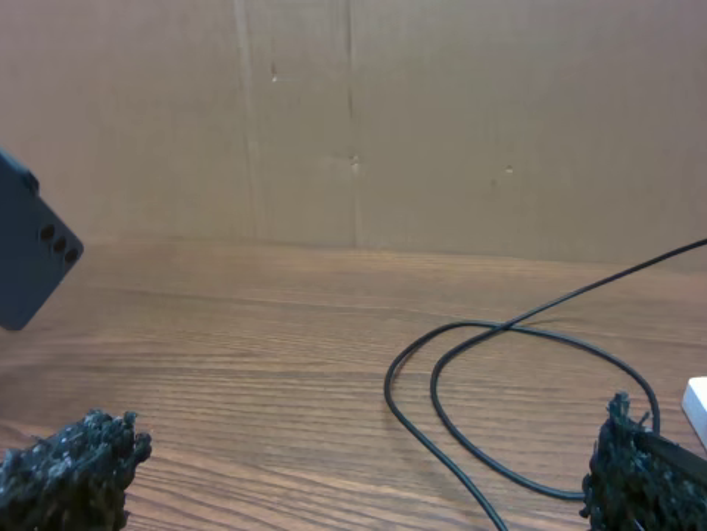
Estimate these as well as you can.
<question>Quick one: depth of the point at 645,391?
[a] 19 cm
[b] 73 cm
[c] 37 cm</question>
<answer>[c]</answer>
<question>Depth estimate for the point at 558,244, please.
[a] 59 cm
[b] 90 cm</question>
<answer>[a]</answer>
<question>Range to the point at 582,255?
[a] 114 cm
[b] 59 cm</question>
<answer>[b]</answer>
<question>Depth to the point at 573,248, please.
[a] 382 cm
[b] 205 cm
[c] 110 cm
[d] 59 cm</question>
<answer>[d]</answer>
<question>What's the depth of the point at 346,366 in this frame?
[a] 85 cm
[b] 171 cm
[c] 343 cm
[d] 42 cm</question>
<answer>[d]</answer>
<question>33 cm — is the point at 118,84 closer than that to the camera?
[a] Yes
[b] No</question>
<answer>[b]</answer>
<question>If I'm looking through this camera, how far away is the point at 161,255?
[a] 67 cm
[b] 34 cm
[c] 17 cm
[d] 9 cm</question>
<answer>[a]</answer>
